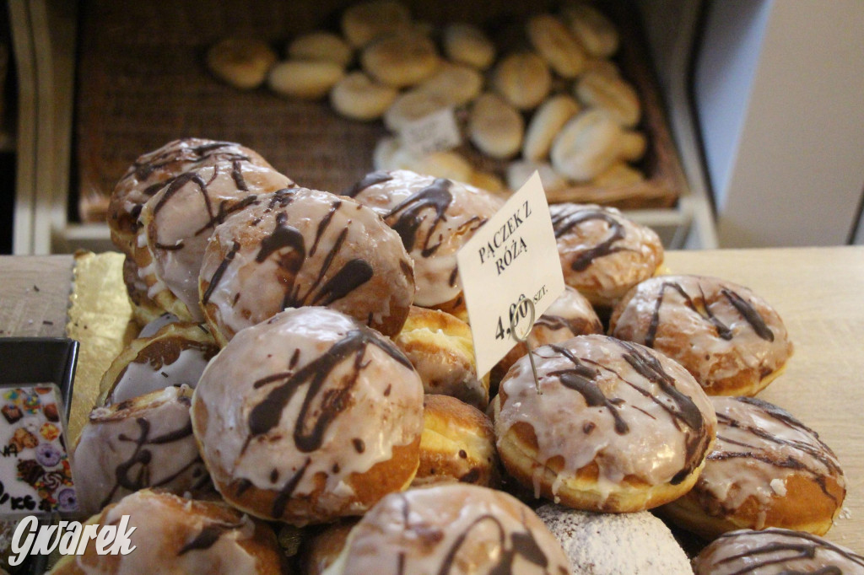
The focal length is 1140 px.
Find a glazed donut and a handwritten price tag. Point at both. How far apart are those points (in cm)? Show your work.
Glazed donut: at (310, 417), depth ≈ 43.8 cm
Handwritten price tag: at (510, 272), depth ≈ 47.5 cm
Gap across the image ≈ 9.7 cm
Depth gap = 47.5 - 43.8 = 3.7 cm
Distance = √(gap across the image² + depth gap²) = √(9.7² + 3.7²) = 10.4 cm
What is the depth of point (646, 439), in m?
0.487
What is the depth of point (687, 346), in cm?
59.5
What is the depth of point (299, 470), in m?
0.436
